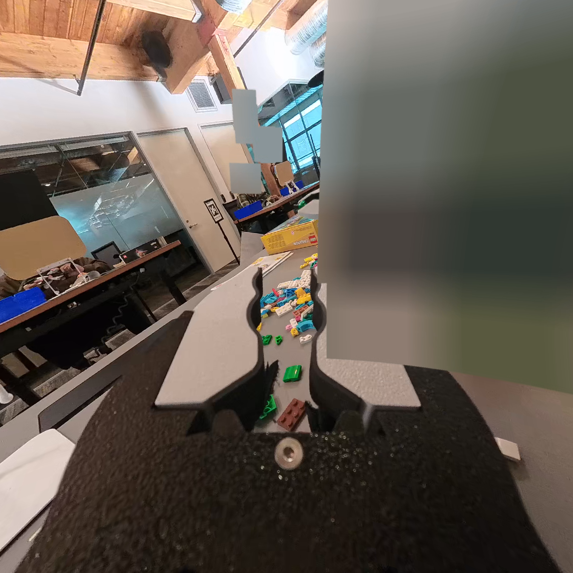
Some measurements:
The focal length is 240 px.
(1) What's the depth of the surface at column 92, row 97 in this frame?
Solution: About 3.21 m
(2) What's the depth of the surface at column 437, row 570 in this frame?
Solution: About 0.04 m
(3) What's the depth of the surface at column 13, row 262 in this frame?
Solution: About 1.16 m
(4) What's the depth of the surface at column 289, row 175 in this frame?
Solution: About 2.91 m
